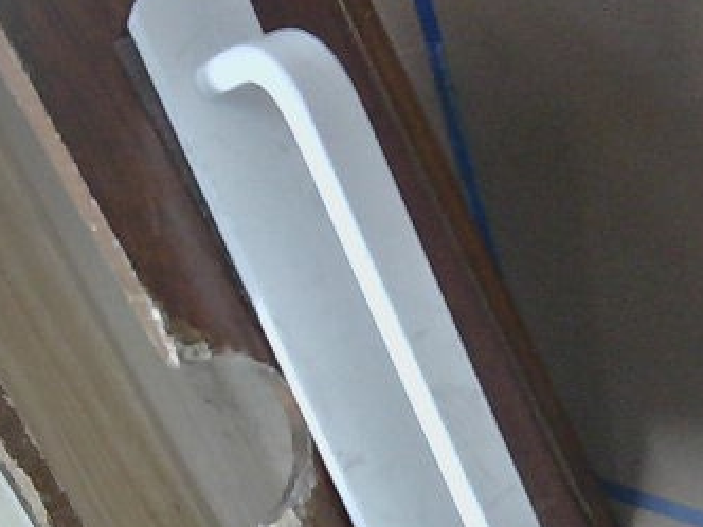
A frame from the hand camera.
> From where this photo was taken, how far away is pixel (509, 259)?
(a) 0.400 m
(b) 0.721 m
(a) 0.400 m
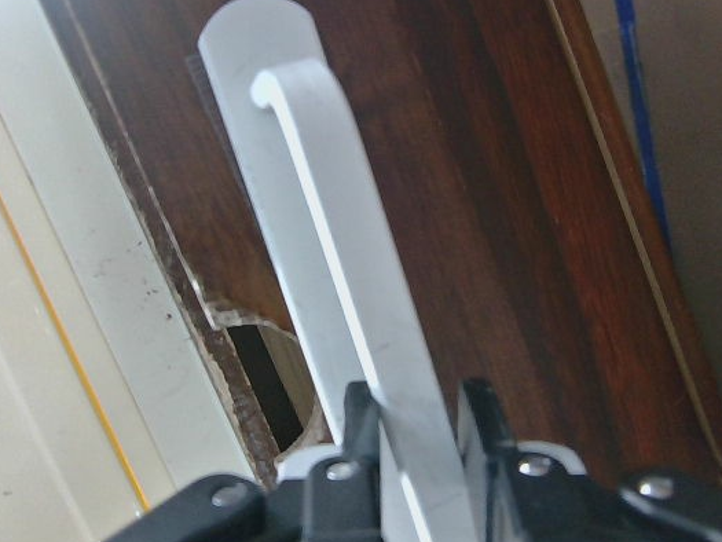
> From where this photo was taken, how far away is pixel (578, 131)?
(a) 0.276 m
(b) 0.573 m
(a) 0.276 m
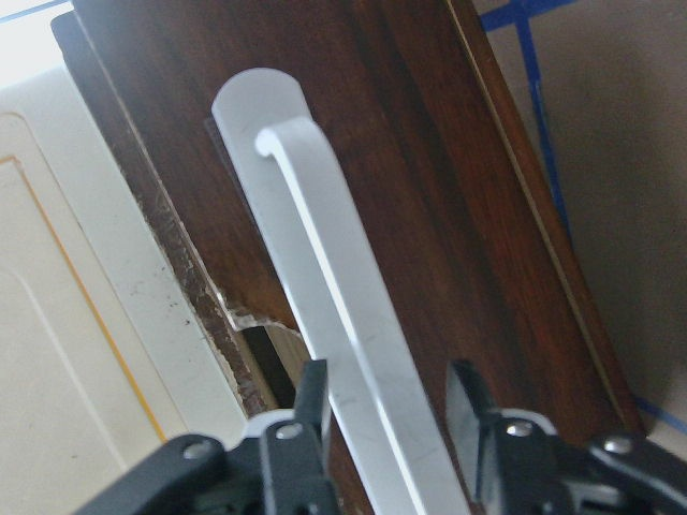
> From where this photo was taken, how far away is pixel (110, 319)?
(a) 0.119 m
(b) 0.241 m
(b) 0.241 m
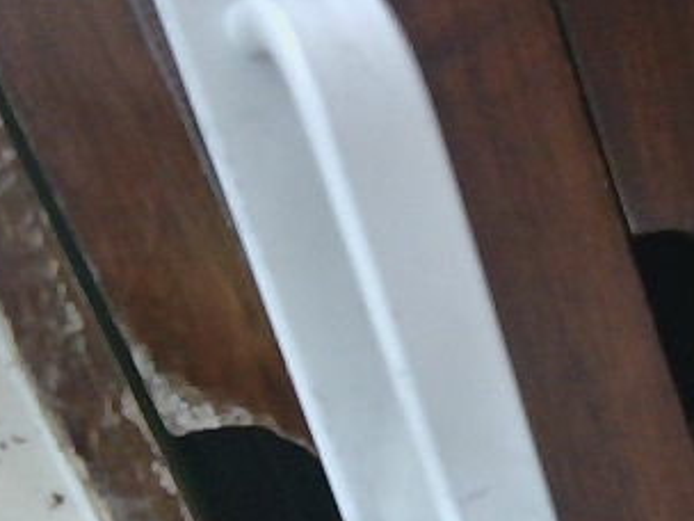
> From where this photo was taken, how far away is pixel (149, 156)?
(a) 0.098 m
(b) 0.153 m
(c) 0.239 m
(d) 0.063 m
(b) 0.153 m
